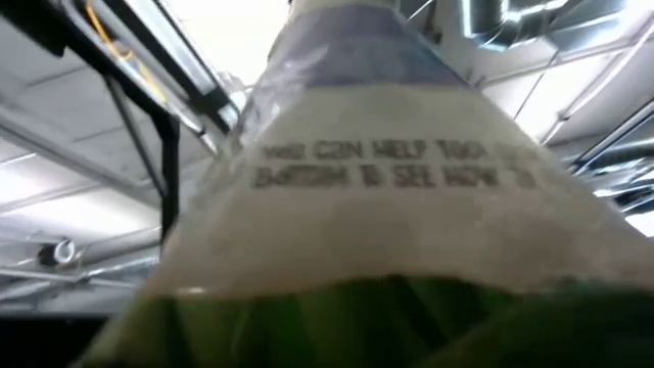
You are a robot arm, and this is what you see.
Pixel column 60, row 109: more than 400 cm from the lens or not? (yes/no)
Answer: no
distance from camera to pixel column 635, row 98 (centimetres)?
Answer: 261.1 cm
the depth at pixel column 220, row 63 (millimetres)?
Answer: 1978 mm
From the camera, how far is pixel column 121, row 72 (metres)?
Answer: 0.678 m
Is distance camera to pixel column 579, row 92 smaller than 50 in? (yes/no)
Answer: no
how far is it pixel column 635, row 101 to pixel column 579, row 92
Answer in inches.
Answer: 19.9 in
